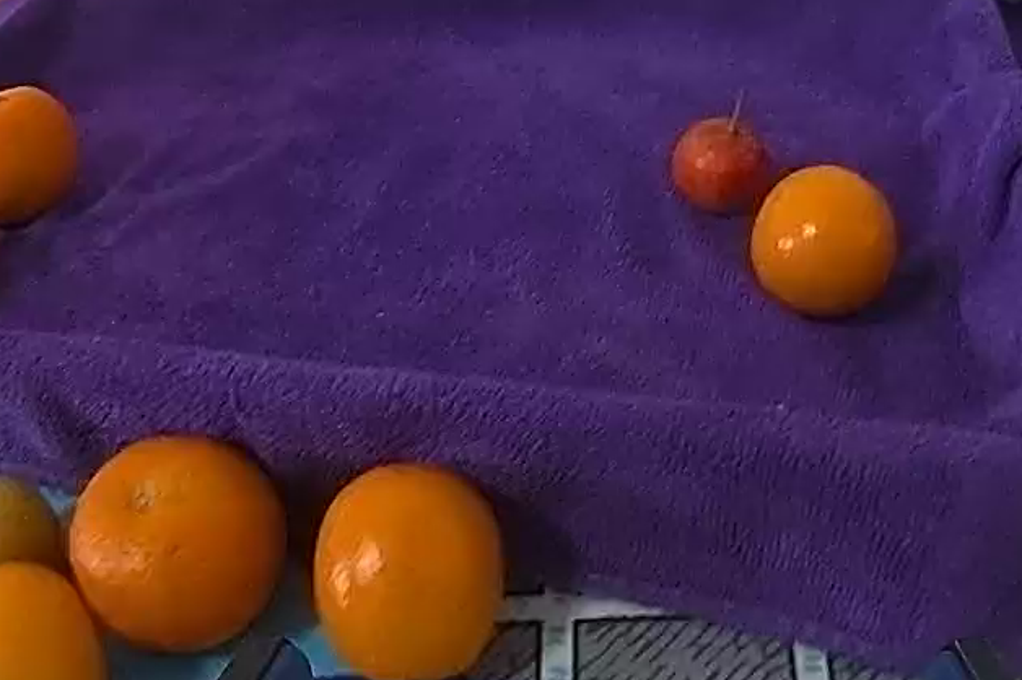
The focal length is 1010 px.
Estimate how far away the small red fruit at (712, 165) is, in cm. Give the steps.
True size ≈ 2.4 cm
Edge pixels: (669, 165), (770, 165)
Size in pixels = 770 - 669 = 101 px
Distance from the camera = focal length · true size / size in pixels = 1010 · 2.4 / 101 = 24.0 cm
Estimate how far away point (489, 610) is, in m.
0.15
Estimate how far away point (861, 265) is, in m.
0.20
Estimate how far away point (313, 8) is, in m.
0.31
